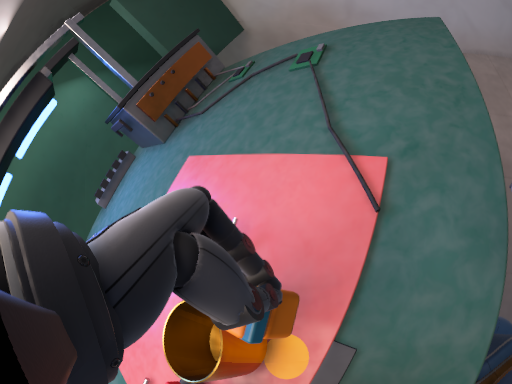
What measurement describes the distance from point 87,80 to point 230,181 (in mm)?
2509

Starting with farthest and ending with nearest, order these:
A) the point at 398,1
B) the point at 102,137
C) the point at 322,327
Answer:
the point at 102,137 > the point at 398,1 > the point at 322,327

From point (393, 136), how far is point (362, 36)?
1.993ft

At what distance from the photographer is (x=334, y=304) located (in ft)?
0.954

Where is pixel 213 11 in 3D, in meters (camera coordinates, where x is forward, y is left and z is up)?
(1.746, 0.456, 1.938)

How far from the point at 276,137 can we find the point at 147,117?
83.4 cm

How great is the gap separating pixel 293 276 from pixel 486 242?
1.105 ft

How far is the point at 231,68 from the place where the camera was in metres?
1.273

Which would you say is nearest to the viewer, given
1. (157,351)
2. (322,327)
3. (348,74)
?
(322,327)

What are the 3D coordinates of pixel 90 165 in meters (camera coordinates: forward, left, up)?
(1.955, 1.869, 0.299)

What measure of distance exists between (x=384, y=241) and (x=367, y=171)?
141 millimetres

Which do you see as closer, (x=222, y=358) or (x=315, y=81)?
(x=222, y=358)

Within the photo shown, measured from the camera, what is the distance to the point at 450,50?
0.375 m

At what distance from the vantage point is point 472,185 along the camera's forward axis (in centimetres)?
24.0

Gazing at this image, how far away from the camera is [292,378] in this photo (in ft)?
0.825

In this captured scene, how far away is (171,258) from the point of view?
72mm

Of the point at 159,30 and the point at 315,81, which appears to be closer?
the point at 315,81

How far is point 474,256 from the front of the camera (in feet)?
0.642

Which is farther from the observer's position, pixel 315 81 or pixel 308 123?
pixel 315 81

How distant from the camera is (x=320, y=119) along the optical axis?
53.6cm

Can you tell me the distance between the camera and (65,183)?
1746 mm

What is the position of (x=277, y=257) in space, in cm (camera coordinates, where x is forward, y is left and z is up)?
(39.4, -4.0, -12.3)

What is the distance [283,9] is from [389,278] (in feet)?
8.458
